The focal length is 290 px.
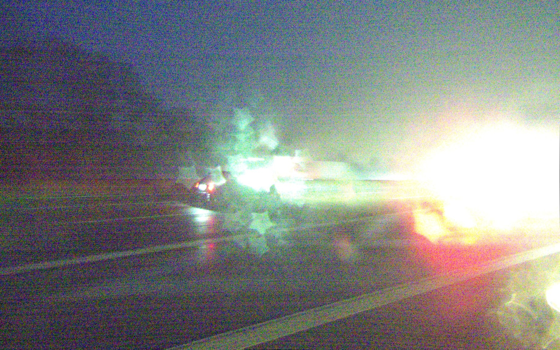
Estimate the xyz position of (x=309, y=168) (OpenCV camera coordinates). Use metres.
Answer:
(4.21, -1.28, 43.72)

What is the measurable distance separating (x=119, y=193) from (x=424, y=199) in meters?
17.1

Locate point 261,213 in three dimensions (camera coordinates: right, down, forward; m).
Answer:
(-0.72, 1.22, 10.13)

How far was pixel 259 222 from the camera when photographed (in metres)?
8.08

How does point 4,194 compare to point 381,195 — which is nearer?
point 4,194

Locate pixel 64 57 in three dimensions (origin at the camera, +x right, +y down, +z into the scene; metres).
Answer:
(-0.90, -0.48, 1.19)

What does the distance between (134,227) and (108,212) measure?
8.36ft

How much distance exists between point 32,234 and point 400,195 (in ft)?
60.2

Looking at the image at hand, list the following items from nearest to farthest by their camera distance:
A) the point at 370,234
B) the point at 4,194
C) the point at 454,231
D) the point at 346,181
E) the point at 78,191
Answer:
the point at 370,234 → the point at 454,231 → the point at 4,194 → the point at 78,191 → the point at 346,181

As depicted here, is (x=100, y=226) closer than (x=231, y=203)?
Yes

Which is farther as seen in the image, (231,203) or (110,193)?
(110,193)

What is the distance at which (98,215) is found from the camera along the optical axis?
8460mm

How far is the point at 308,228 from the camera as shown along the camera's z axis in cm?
779

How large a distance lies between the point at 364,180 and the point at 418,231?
2418cm

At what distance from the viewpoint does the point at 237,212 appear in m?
9.80

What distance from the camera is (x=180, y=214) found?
928 cm

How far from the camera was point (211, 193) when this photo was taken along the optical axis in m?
11.1

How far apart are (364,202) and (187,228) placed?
9.77m

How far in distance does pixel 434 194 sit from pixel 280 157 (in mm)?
23821

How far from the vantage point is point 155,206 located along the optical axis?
10.6 meters

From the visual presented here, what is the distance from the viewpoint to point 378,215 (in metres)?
10.2

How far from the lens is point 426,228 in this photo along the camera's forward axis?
8055 mm

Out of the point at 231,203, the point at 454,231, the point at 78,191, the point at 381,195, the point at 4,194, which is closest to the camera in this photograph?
the point at 454,231
